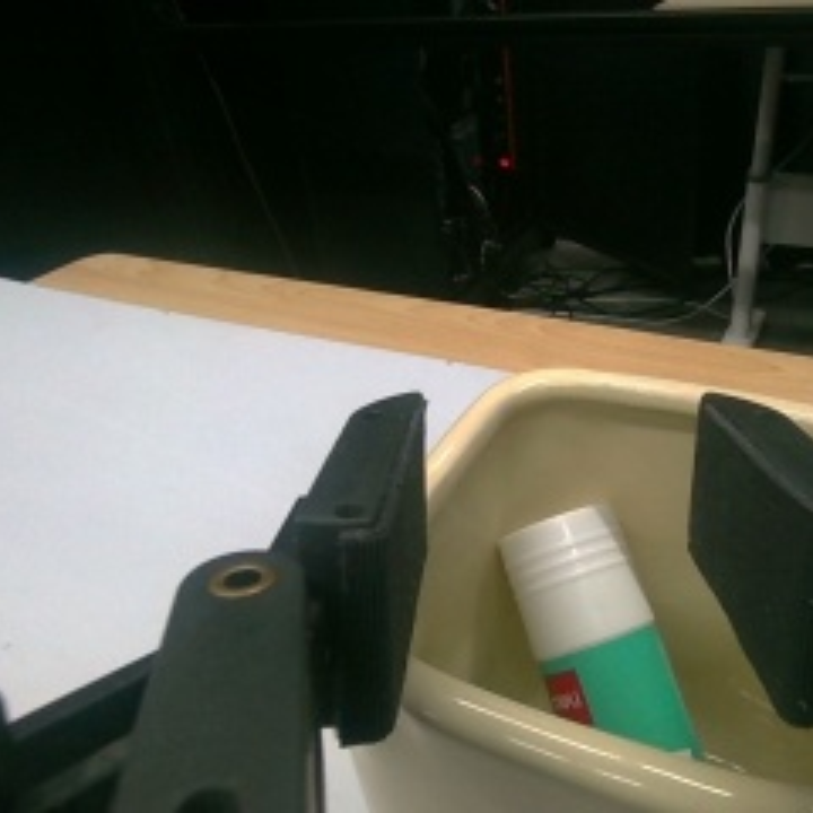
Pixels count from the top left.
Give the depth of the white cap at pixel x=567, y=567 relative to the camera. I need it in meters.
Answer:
0.141 m.
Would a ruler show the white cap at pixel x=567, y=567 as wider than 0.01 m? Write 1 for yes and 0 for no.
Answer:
1
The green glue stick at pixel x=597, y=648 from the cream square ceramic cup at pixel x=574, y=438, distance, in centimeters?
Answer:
4.0 cm.
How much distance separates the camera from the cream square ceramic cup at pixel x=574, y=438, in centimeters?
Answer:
14.9 cm.
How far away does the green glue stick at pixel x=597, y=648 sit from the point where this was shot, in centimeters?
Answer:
13.5 cm.
